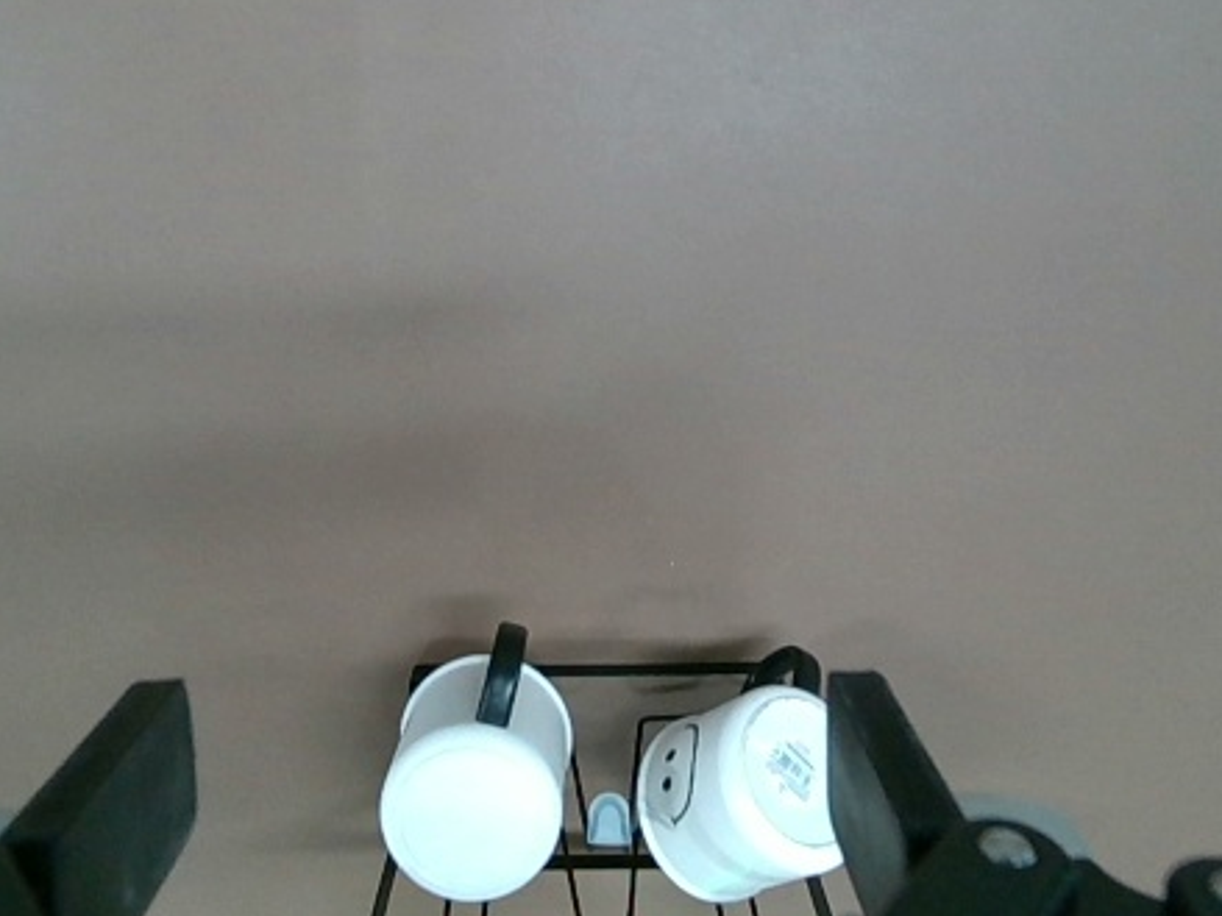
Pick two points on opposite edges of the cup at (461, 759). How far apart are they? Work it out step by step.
True size ≈ 8.2 cm
Edge pixels: (395, 751), (564, 772)
Size in pixels = √((564 - 395)² + (772 - 751)²) = 170 px
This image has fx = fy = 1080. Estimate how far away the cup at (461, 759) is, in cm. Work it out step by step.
Distance from the camera = focal length × true size / size in pixels = 1080 × 8.2 / 170 = 52.1 cm
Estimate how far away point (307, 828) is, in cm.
67.2
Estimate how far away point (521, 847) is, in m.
0.50
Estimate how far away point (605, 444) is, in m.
0.64
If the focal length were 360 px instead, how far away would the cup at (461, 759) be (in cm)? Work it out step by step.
Distance from the camera = focal length × true size / size in pixels = 360 × 8.2 / 170 = 17.4 cm
